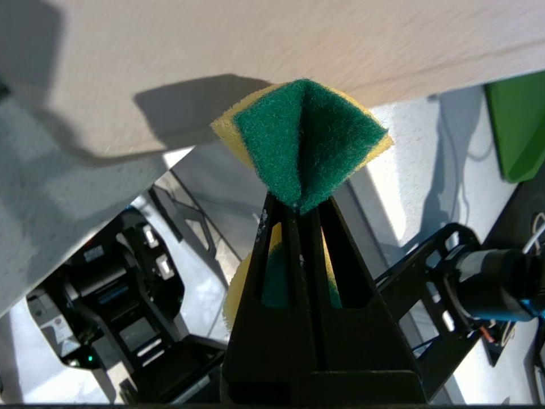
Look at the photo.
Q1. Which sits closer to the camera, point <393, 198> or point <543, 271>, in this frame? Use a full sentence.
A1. Between point <543, 271> and point <393, 198>, the nearer to the camera turns out to be point <543, 271>.

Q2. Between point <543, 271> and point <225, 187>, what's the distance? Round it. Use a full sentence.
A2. The direct distance between point <543, 271> and point <225, 187> works out to 0.68 metres.

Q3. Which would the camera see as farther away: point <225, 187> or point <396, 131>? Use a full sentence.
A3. Comparing point <225, 187> with point <396, 131>, the object at greater depth is point <225, 187>.

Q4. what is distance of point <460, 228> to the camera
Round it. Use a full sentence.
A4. Relative to the camera, point <460, 228> sits at a depth of 0.54 metres.

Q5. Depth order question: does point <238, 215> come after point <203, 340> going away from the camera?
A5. yep

